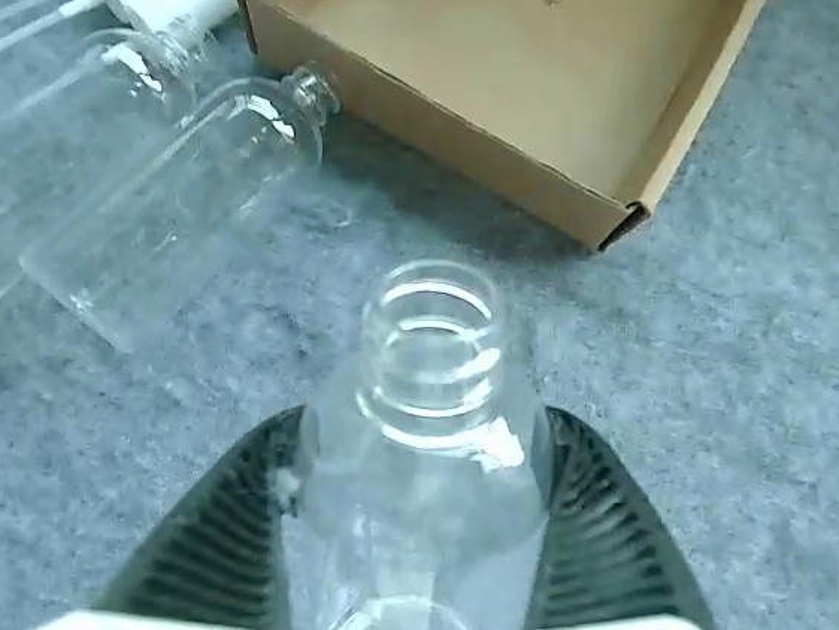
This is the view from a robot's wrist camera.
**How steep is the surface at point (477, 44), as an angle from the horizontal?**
0 degrees.

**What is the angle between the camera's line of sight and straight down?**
16 degrees.

